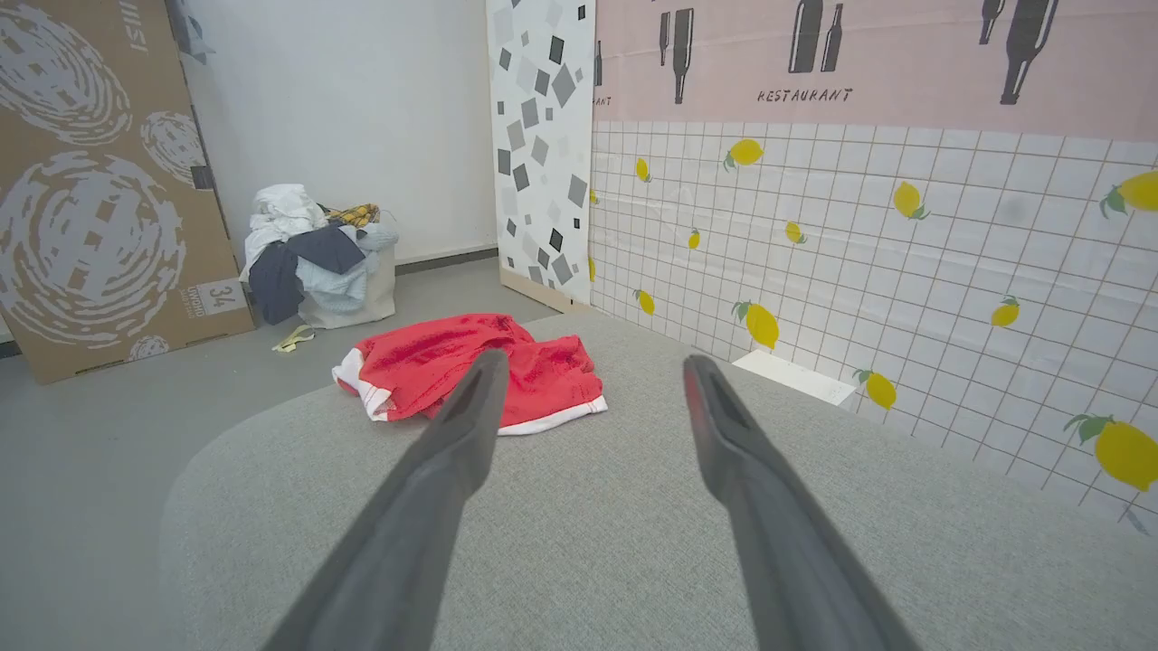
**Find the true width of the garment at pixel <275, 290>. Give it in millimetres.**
140 millimetres

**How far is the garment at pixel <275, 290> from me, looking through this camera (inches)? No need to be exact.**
51 inches

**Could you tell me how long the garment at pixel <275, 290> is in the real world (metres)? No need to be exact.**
0.22 metres

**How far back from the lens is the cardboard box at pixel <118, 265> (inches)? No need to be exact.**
46 inches

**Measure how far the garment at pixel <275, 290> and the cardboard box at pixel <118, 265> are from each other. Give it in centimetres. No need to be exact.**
39 centimetres

